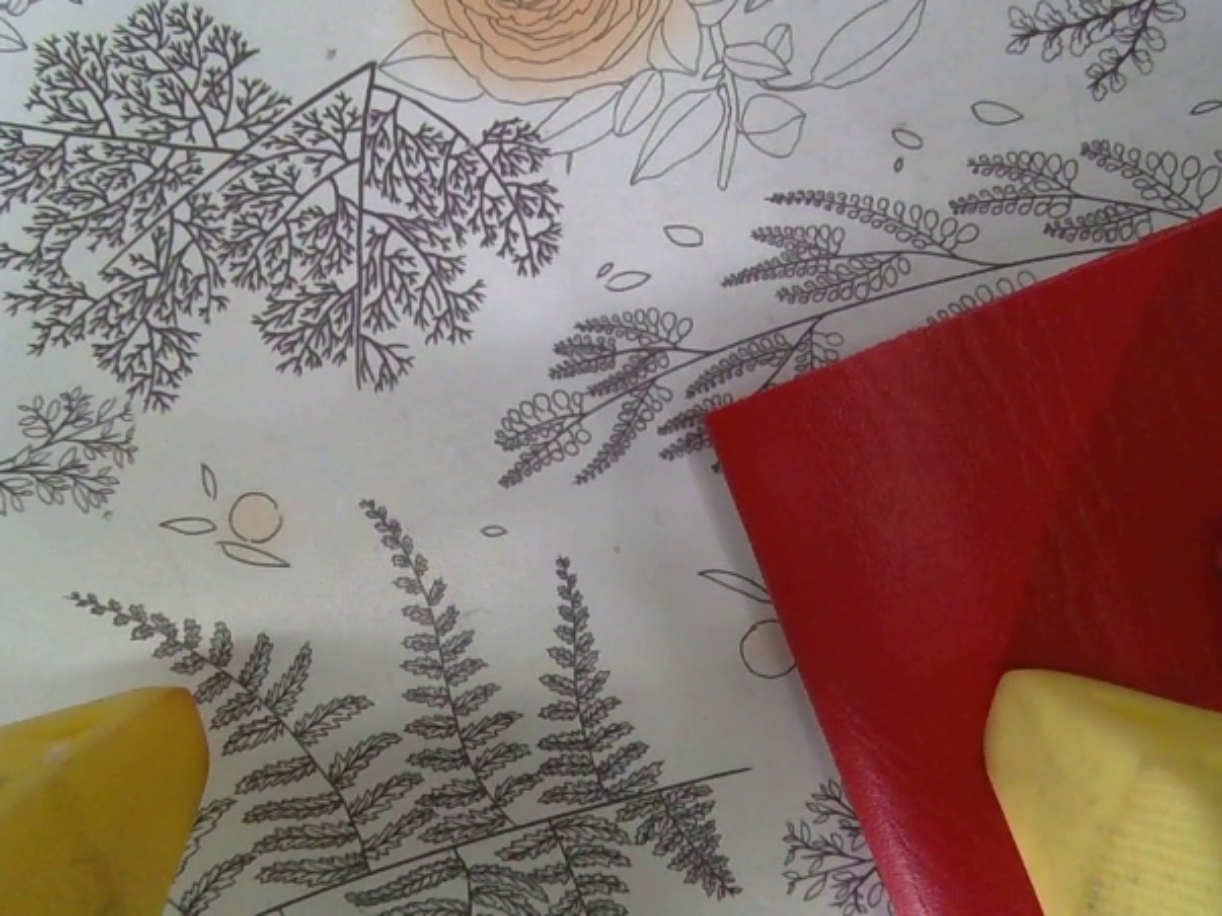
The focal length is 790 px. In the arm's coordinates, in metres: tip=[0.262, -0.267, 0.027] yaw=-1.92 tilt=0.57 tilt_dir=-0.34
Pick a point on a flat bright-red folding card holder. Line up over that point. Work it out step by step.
Flat bright-red folding card holder: at (979, 592)
Where the gripper would land: (595, 696)
Gap right in the image ~ 0.047 m
Gap up in the image ~ 0.014 m
Image right, in the arm's axes = (cos(yaw), sin(yaw)) = (cos(-1.92), sin(-1.92)) = (-0.342, -0.940)
Image up, in the arm's axes = (-sin(yaw), cos(yaw)) = (0.940, -0.342)
Move = gap right * image right + gap up * image up = 0.047 * (-0.342, -0.940) + 0.014 * (0.940, -0.342) = (-0.003, -0.049) m
Target = tip + move = (0.262, -0.267) + (-0.003, -0.049) = (0.259, -0.316) m
Distance to move = sqrt((-0.003)**2 + (-0.049)**2) = 0.049 m
Lined up to begin with (within 0.02 m)? 0.049 >= 0.02, so no
